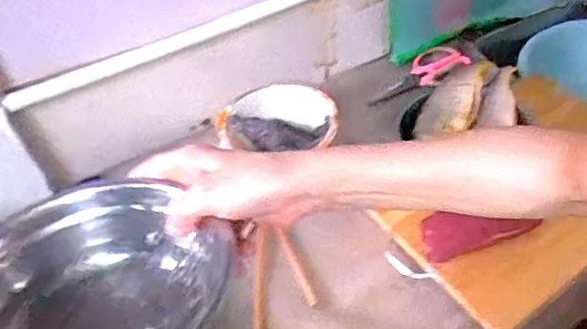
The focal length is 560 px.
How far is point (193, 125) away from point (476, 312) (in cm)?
48.2

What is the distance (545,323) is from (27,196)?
1.960 ft

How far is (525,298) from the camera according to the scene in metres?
0.556

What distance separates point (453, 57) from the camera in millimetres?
894

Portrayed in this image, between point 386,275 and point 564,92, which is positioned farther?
point 564,92

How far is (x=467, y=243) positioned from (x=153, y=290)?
337 mm

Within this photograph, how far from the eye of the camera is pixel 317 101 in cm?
79.5

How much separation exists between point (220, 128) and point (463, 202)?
43.5cm

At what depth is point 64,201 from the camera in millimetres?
439

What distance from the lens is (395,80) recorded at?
34.35 inches

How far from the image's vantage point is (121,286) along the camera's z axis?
1.409 feet

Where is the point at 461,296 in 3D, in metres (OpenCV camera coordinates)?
(0.180, 0.143, 0.591)

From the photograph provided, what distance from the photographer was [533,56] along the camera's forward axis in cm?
106.8

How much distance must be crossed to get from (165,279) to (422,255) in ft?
1.005

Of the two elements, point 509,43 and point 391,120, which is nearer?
point 391,120

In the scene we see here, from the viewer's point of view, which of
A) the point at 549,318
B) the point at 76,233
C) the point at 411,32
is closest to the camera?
the point at 76,233

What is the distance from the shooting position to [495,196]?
388mm

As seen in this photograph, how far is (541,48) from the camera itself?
105.4cm

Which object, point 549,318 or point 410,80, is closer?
point 549,318

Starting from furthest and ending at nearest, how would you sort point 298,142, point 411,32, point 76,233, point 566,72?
point 566,72 > point 411,32 > point 298,142 > point 76,233

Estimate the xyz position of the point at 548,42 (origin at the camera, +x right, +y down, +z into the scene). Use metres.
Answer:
(0.506, -0.242, 1.045)

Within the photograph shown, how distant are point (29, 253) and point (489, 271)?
421mm

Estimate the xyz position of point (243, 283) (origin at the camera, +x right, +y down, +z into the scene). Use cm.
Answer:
(-5.2, 13.2, 65.5)
